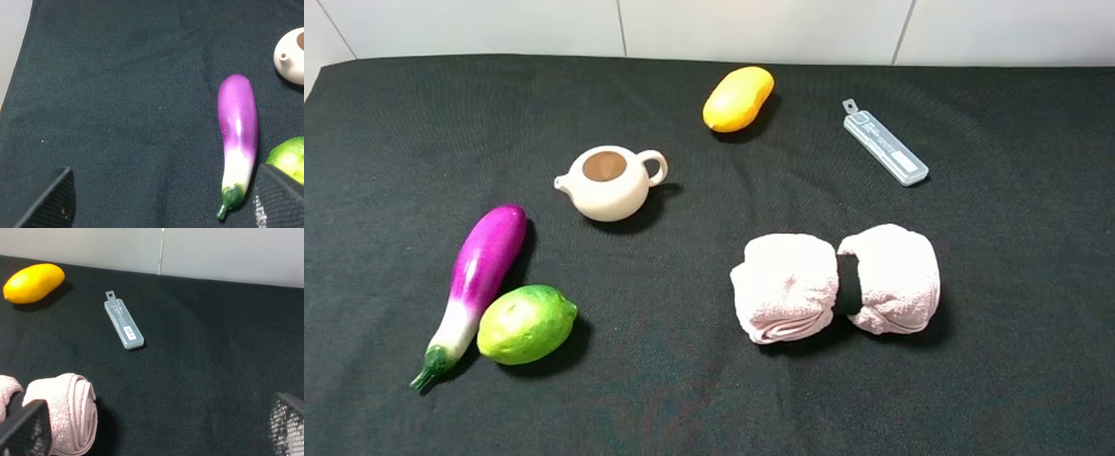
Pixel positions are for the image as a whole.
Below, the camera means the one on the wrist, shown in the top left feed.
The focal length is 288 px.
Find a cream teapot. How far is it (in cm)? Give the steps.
Pixel: (292, 54)
Edge pixels: (288, 32), (288, 80)
Apparent size = 80 - 32 = 48 px
True size ≈ 7.0 cm
Depth = focal length × true size / apparent size = 288 × 7.0 / 48 = 42.0 cm
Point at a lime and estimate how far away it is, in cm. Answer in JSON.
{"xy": [290, 156], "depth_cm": 32.3}
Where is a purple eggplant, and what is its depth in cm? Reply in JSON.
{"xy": [237, 128], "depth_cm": 35.6}
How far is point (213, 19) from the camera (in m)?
0.516
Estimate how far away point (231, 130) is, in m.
0.359
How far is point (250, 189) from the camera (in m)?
0.357
